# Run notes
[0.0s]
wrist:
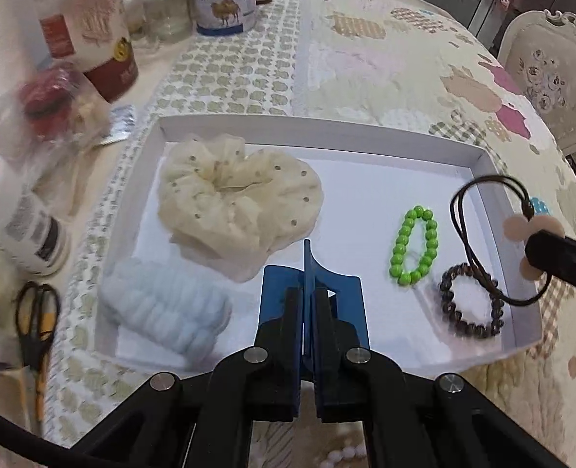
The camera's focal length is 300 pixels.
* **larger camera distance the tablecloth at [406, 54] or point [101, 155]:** tablecloth at [406, 54]
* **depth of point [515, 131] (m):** 0.339
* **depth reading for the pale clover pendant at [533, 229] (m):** 0.107
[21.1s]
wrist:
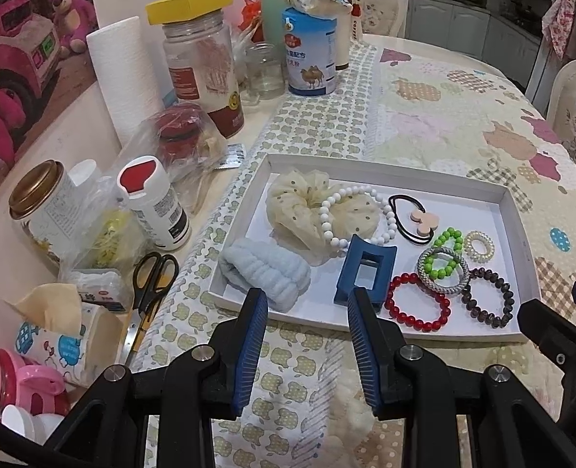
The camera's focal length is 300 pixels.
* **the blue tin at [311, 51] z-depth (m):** 0.467
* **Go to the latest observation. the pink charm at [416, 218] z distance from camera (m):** 0.331
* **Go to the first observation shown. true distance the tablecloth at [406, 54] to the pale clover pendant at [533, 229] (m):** 0.417
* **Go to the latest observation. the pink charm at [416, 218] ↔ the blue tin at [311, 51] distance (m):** 0.357
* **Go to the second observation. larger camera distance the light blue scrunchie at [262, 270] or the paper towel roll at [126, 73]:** paper towel roll
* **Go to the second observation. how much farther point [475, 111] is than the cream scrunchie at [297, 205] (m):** 0.178
